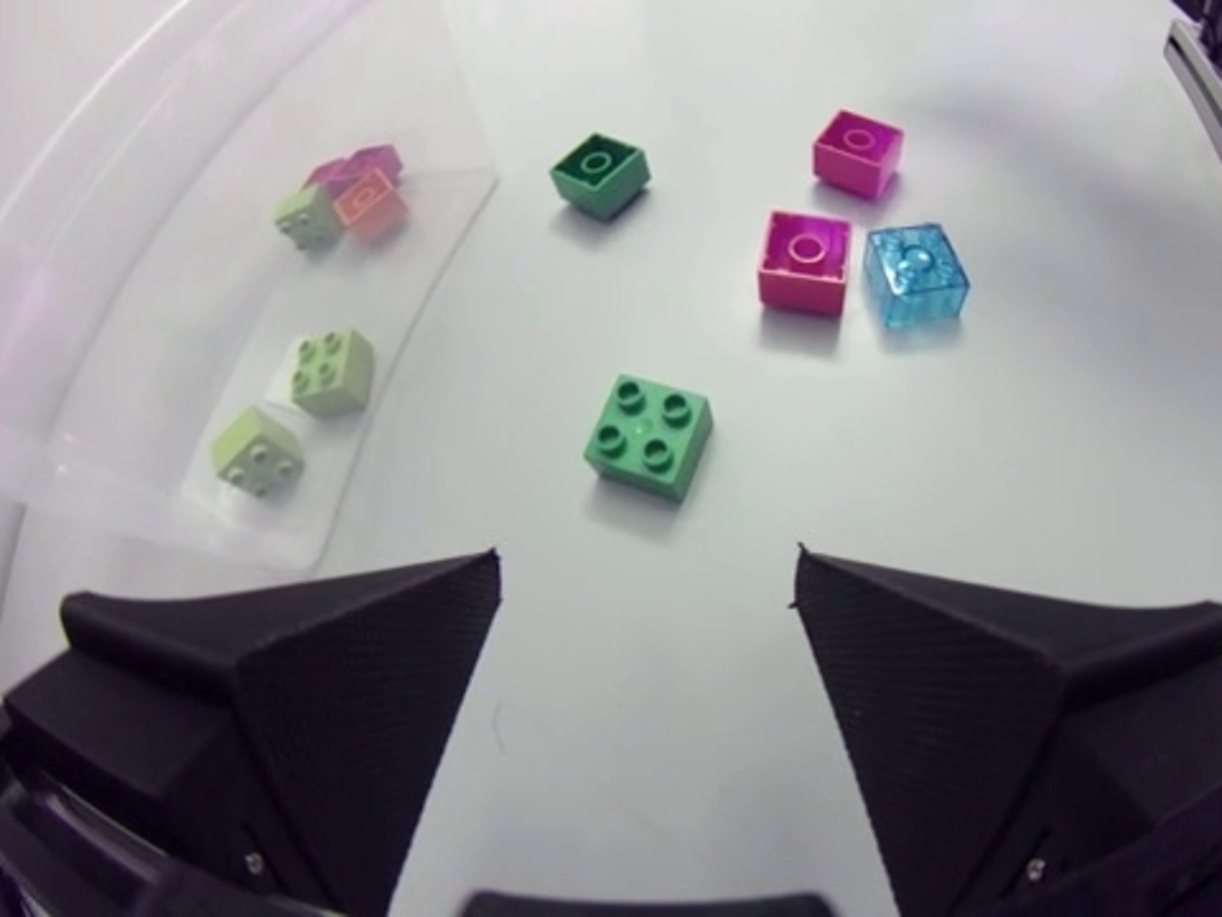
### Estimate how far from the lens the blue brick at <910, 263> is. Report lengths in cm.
Around 19.0 centimetres.

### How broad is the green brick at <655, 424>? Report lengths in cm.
Around 3.4 centimetres.

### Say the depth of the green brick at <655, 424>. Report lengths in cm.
Around 18.3 centimetres.

